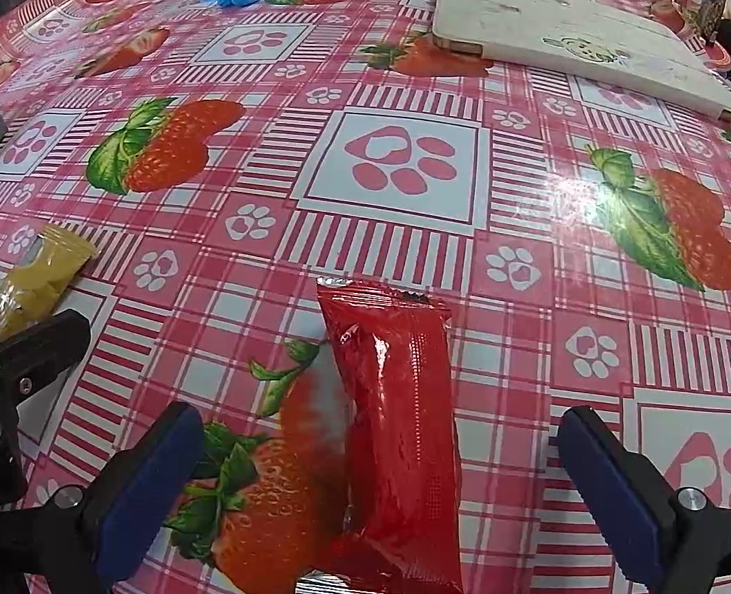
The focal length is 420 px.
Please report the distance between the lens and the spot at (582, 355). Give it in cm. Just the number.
12.0
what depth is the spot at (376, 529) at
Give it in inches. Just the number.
3.2
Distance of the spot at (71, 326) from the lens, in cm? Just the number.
11.6
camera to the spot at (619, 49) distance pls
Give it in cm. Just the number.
23.1
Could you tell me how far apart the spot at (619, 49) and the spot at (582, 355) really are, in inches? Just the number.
10.1
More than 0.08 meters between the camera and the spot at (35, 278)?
yes
